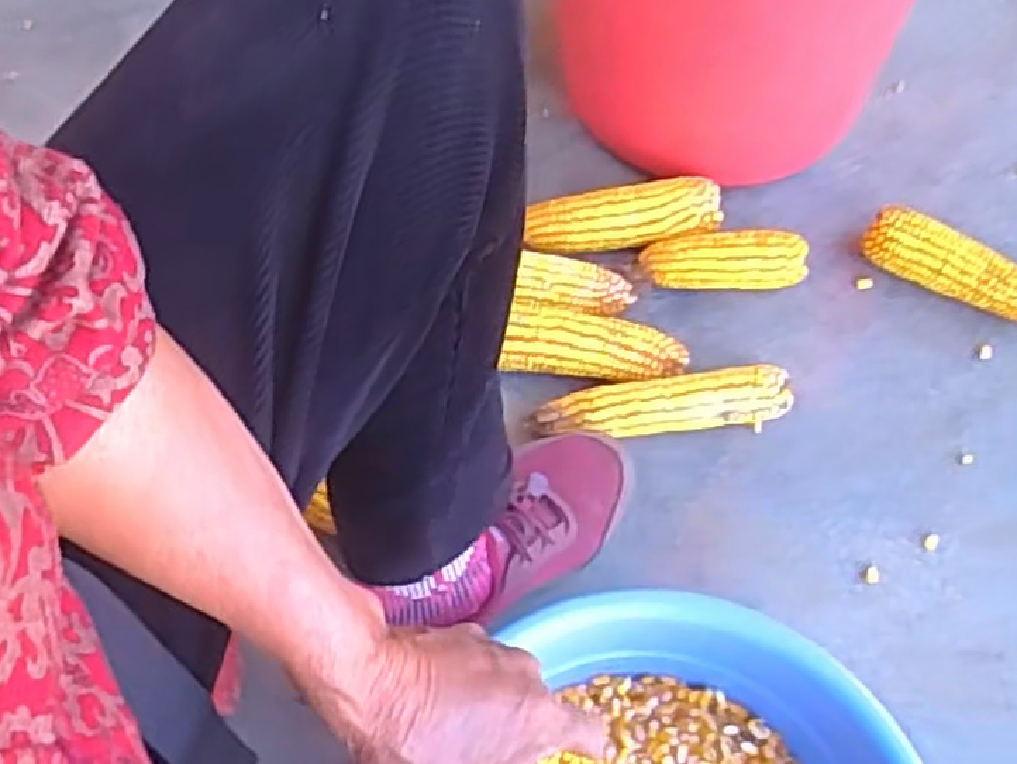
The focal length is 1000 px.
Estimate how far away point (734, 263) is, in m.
0.790
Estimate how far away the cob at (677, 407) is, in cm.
74.5
